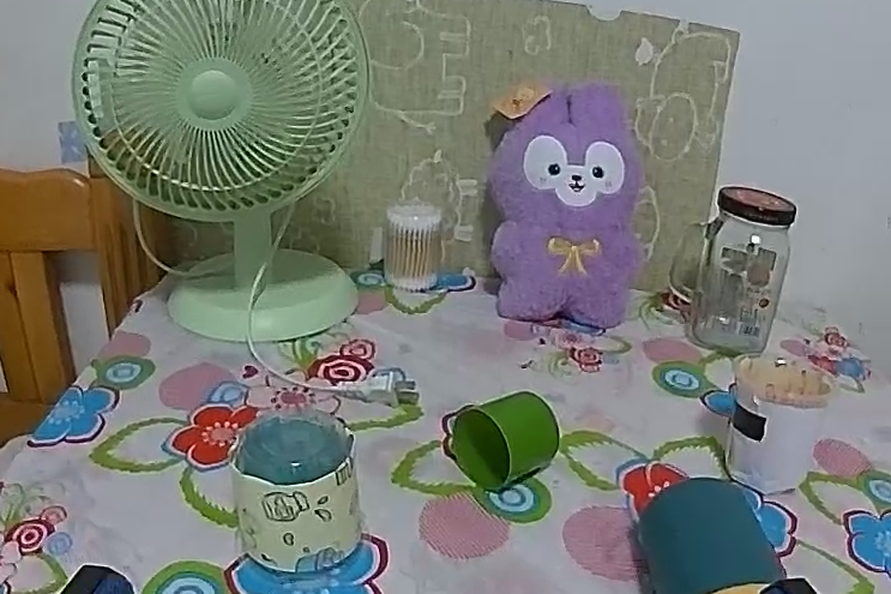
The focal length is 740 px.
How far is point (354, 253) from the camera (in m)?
0.745
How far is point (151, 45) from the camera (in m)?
0.447
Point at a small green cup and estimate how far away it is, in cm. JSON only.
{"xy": [501, 441], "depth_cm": 45.9}
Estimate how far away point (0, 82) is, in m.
0.643
